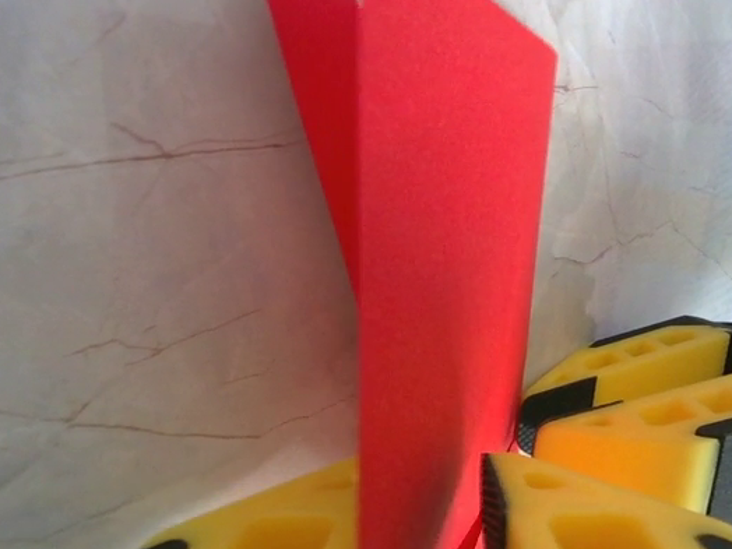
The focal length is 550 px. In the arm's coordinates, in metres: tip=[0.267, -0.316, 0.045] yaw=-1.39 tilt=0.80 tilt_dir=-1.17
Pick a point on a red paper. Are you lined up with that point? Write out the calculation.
Red paper: at (450, 88)
Going straight down, the gripper lands at: (439, 480)
Offset right in the picture ≈ 0.004 m
Offset up in the picture ≈ 0.063 m
Picture right, in the arm's axes = (cos(yaw), sin(yaw)) = (cos(-1.39), sin(-1.39)) = (0.180, -0.984)
Picture up, in the arm's axes = (-sin(yaw), cos(yaw)) = (0.984, 0.180)
Move = offset right × picture right + offset up × picture up = 0.004 × (0.180, -0.984) + 0.063 × (0.984, 0.180) = (0.063, 0.007) m
Target = tip + move = (0.267, -0.316) + (0.063, 0.007) = (0.330, -0.309) m
Length of the move = √(0.063² + 0.007²) = 0.063 m
Lined up (within 0.02 m)? 0.063 ≥ 0.02, so no
